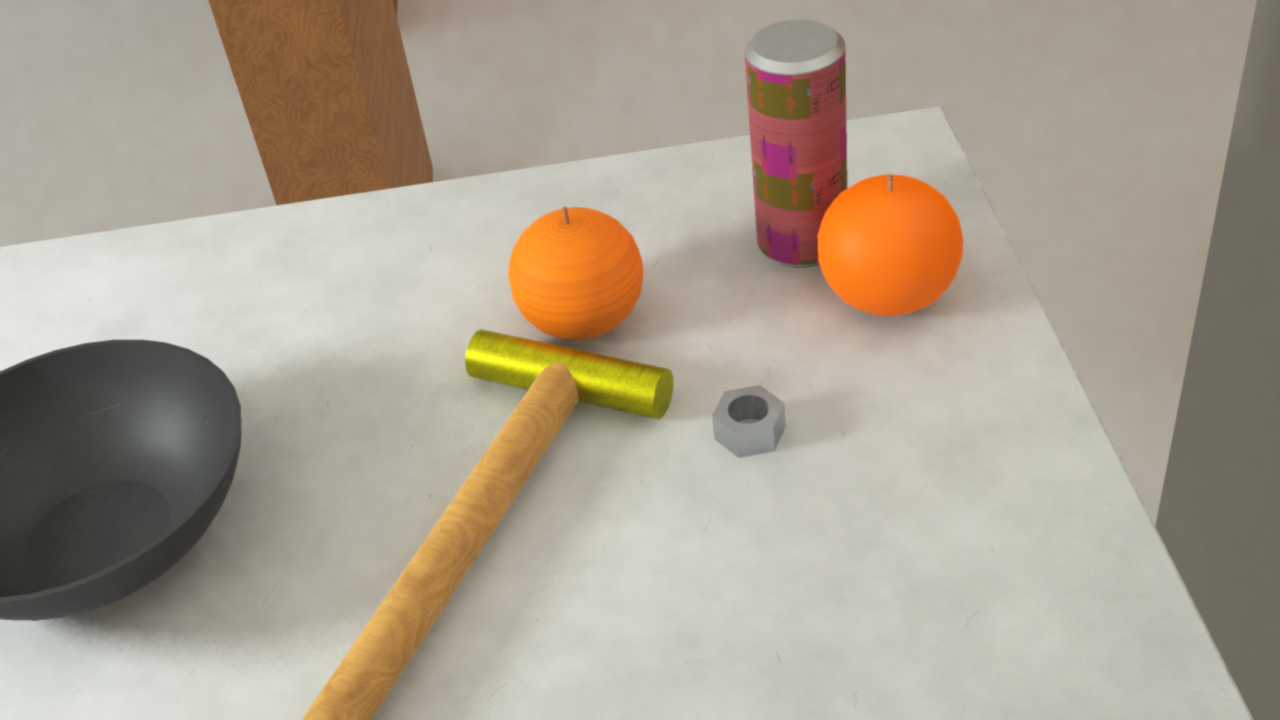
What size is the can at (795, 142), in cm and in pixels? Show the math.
Physical size: about 13.8 cm
Edge pixels: (794, 20), (798, 266)
Size in pixels = sqrt((798 - 794)^2 + (266 - 20)^2) = 246 px
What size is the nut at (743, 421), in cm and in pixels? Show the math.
Physical size: about 3.6 cm
Edge pixels: (713, 427), (784, 415)
Size in pixels = sqrt((784 - 713)^2 + (427 - 415)^2) = 72 px
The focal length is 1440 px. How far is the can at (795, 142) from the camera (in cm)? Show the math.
Depth = focal length * physical size / size in pixels = 1440 * 13.8 / 246 = 80.8 cm
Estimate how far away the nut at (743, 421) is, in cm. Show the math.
Depth = focal length * physical size / size in pixels = 1440 * 3.6 / 72 = 72.0 cm
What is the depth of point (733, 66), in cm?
275.9
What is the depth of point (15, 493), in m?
0.74
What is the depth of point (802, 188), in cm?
78.9
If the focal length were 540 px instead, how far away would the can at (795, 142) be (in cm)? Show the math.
Depth = focal length * physical size / size in pixels = 540 * 13.8 / 246 = 30.3 cm
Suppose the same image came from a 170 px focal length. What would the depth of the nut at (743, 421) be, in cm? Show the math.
Depth = focal length * physical size / size in pixels = 170 * 3.6 / 72 = 8.5 cm
